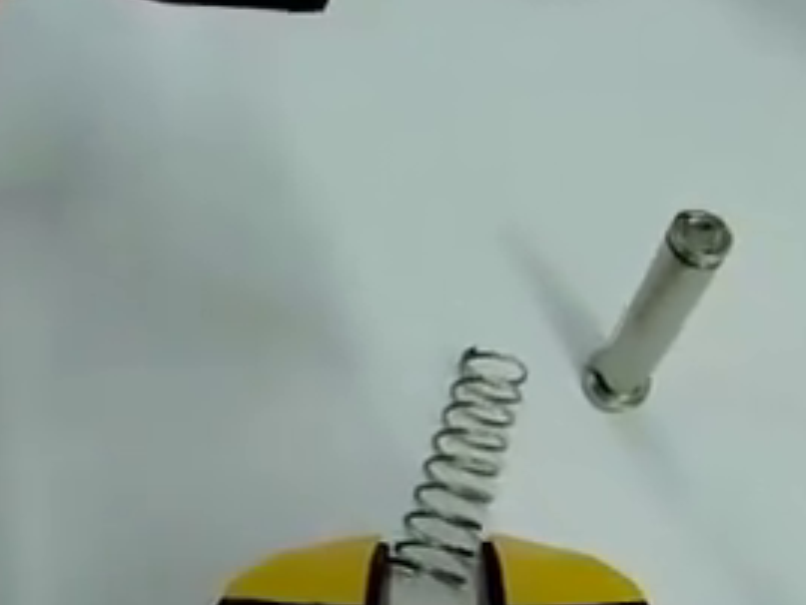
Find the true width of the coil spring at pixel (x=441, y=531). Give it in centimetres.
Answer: 1.6 cm
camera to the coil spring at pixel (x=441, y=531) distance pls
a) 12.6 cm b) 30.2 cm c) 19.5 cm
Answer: a)
